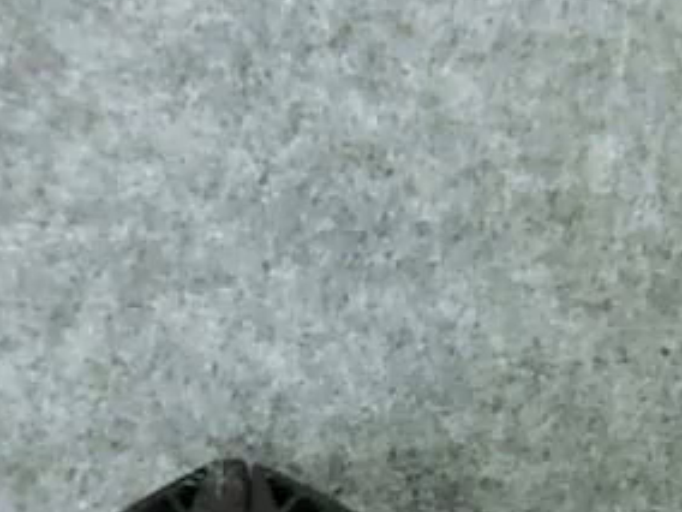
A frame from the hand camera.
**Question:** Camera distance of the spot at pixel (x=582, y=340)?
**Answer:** 12.1 centimeters

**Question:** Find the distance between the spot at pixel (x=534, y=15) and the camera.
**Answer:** 12.2 centimeters

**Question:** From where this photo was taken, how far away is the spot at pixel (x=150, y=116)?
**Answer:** 12.1 centimeters

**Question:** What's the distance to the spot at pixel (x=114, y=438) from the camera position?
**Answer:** 12.0 centimeters

